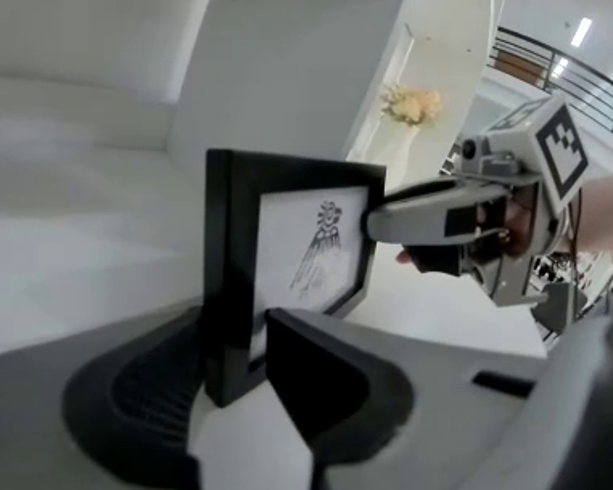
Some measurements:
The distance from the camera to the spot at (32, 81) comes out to 9.9 centimetres.
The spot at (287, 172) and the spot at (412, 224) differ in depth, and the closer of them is the spot at (287, 172).
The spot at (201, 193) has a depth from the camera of 22.8 centimetres.
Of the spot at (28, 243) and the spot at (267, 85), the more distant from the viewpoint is the spot at (267, 85).
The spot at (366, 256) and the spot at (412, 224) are 3.9 centimetres apart.
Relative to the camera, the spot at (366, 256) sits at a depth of 17.9 centimetres.
